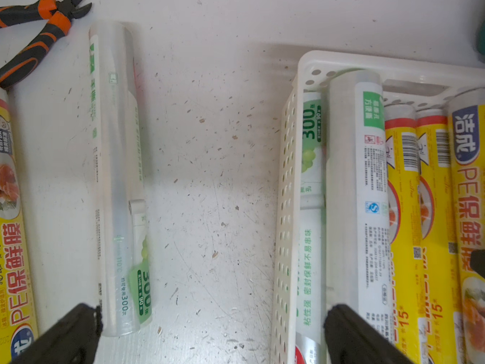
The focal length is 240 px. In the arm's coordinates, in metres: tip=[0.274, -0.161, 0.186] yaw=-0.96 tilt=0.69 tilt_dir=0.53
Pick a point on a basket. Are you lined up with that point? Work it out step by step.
Basket: pixel (423, 85)
Where the gripper would land, going straight down: (203, 264)
Error right in the image: about 0.216 m
Error up in the image: about 0.164 m
Image right, in the arm's axes = (cos(yaw), sin(yaw)) = (cos(-0.96), sin(-0.96)) = (0.574, -0.819)
Image up, in the arm's axes = (-sin(yaw), cos(yaw)) = (0.819, 0.574)
Move = error right * image right + error up * image up = 0.216 * (0.574, -0.819) + 0.164 * (0.819, 0.574) = (0.258, -0.083) m
Target = tip + move = (0.274, -0.161) + (0.258, -0.083) = (0.532, -0.244) m
Distance to move = sqrt(0.258^2 + (-0.083)^2) = 0.271 m
Lined up (within 0.02 m)? 0.271 >= 0.02, so no
